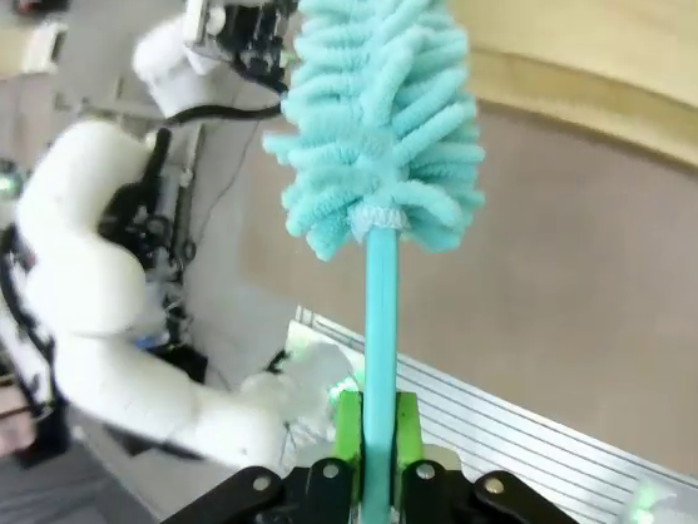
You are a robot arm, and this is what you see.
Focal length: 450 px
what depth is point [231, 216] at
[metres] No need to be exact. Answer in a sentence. I'd estimate 2.1 meters.
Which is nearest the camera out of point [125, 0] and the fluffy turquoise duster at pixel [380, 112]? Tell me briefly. The fluffy turquoise duster at pixel [380, 112], it seems.
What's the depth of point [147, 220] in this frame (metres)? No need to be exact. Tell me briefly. Roughly 2.1 meters from the viewpoint.
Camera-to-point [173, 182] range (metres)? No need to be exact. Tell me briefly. About 2.2 meters.
